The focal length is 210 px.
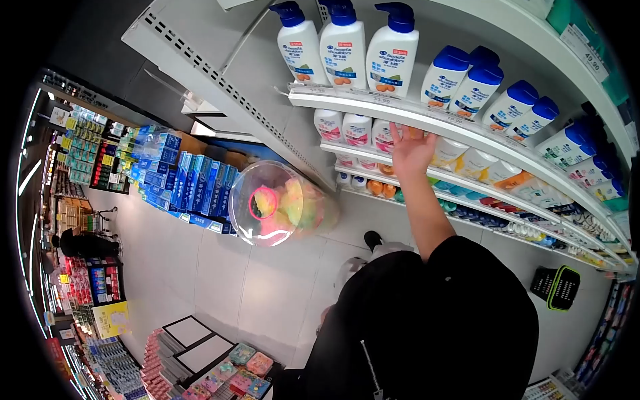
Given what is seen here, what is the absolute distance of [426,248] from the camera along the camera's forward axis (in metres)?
0.384

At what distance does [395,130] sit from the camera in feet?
1.456

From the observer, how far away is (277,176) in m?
1.116

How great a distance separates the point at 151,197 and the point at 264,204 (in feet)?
1.832

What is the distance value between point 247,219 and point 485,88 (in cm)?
94.9

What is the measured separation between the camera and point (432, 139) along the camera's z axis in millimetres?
376

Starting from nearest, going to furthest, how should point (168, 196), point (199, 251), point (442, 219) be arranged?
point (442, 219) → point (168, 196) → point (199, 251)

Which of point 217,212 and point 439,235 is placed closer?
point 439,235

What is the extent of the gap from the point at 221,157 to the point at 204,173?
280 mm

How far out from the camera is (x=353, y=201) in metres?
1.395

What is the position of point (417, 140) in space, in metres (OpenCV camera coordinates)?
(0.229, -0.143, 0.437)

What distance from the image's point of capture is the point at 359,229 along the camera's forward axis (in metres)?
1.387

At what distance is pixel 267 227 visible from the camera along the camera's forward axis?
792mm

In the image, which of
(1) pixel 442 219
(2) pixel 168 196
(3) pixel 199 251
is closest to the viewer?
(1) pixel 442 219

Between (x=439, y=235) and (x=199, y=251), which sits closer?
(x=439, y=235)

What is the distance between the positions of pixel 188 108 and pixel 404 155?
671 millimetres

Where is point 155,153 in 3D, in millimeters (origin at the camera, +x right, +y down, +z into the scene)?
(-648, -184, 606)

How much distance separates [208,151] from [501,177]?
1.195 metres

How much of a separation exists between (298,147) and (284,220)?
0.967ft

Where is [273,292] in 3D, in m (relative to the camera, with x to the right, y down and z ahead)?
(-0.366, 0.710, 1.464)

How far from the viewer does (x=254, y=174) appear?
3.112 feet

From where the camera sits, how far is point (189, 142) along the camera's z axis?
725mm

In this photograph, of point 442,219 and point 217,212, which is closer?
point 442,219
